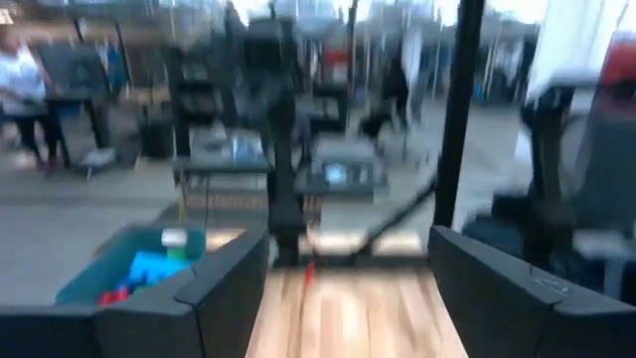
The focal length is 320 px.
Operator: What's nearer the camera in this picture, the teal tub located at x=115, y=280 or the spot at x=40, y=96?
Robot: teal tub located at x=115, y=280
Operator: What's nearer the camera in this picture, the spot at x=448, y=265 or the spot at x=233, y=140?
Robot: spot at x=448, y=265
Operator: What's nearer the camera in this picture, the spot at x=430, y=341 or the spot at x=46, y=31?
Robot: spot at x=430, y=341
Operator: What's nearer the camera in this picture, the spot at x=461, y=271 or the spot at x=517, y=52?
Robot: spot at x=461, y=271
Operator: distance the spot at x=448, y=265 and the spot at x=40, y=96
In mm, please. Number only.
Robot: 5091
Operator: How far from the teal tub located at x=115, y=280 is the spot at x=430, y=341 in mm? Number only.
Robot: 639
